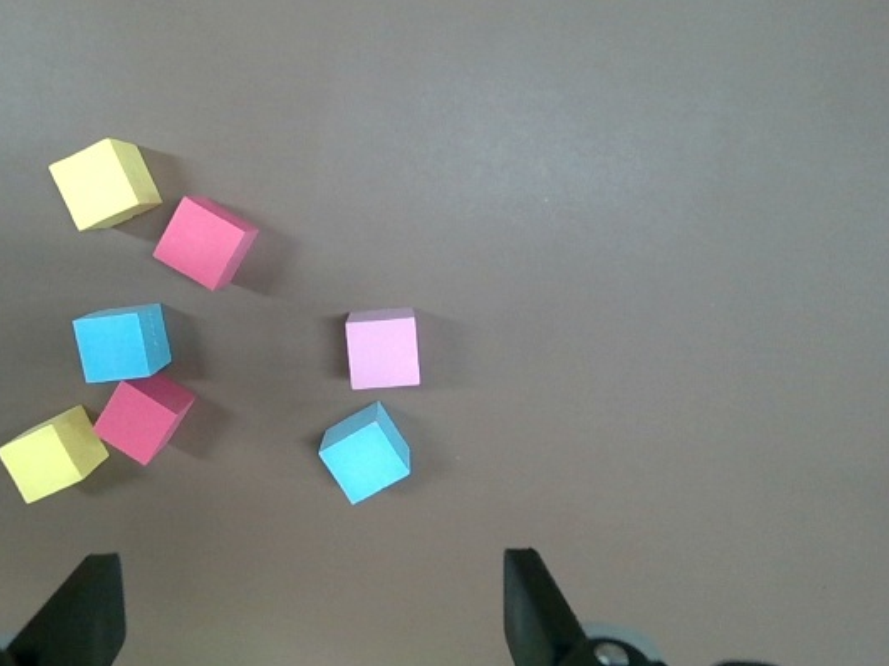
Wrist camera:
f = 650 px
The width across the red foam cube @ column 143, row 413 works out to 0.064 metres.
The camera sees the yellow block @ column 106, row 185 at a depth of 0.549 metres.
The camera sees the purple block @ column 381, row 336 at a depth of 0.555 metres.
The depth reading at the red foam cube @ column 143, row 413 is 0.587 metres.
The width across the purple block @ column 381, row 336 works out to 0.059 metres.
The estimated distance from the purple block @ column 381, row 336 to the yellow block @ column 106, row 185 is 0.266 metres.
